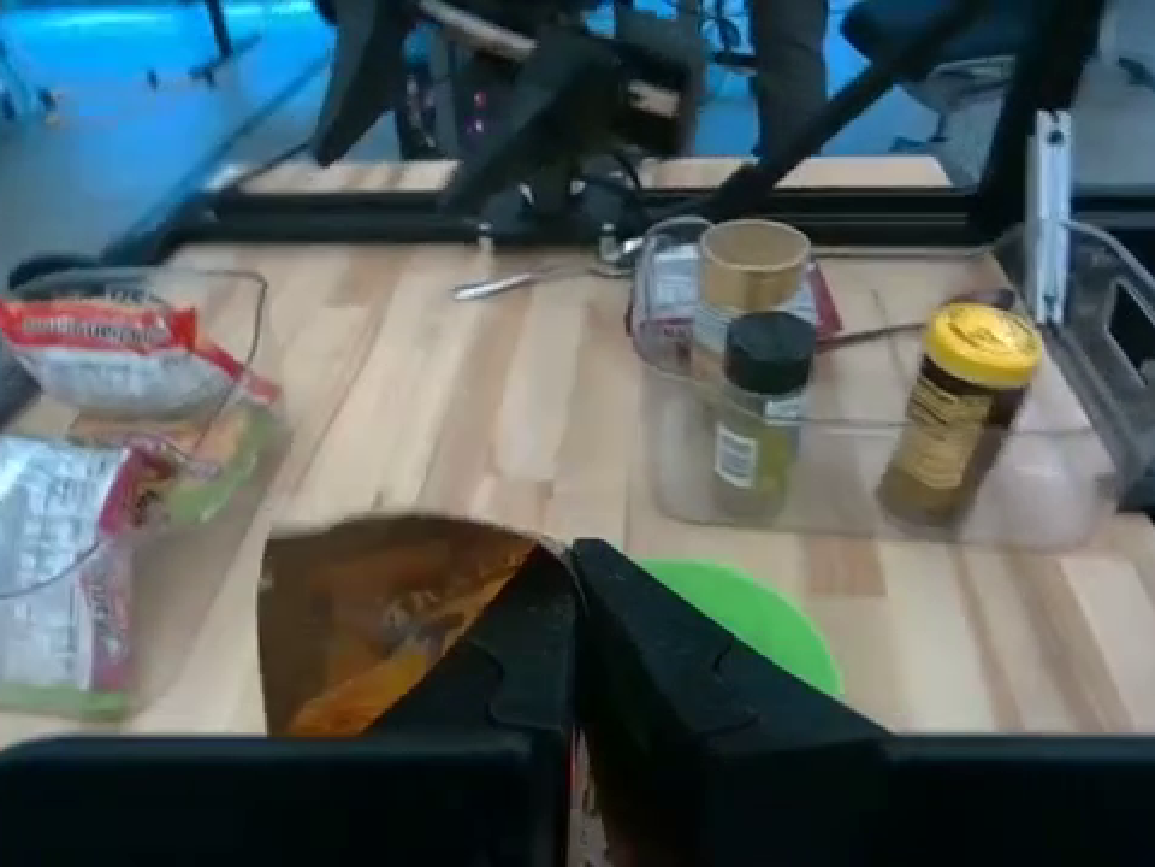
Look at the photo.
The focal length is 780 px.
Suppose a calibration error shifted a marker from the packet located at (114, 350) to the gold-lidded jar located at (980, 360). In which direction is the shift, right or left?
Right
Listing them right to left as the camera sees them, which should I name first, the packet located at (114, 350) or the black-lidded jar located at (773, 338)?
The black-lidded jar
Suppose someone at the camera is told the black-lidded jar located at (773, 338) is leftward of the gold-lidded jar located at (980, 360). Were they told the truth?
Yes
